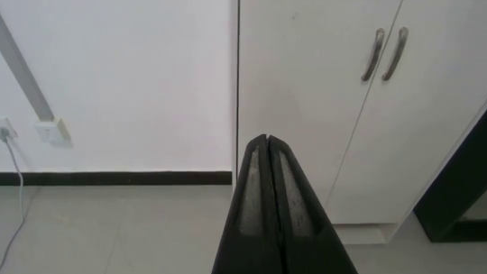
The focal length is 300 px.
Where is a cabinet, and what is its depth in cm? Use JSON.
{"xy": [335, 99], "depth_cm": 62.5}
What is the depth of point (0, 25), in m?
0.783
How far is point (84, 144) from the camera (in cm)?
109.2
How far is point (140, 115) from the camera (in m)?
1.011
